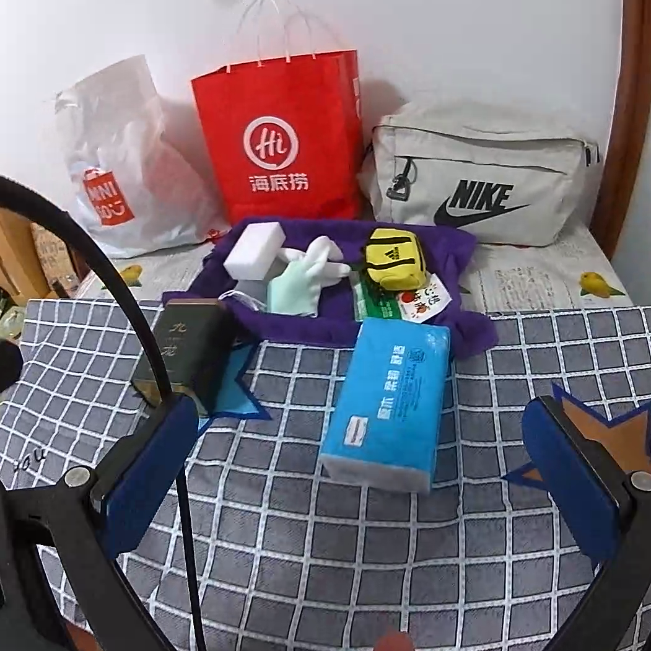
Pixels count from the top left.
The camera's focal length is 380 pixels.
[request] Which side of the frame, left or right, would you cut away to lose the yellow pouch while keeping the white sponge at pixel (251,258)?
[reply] right
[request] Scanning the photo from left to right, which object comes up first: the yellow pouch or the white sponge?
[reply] the white sponge
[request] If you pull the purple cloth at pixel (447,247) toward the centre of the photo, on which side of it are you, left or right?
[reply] left
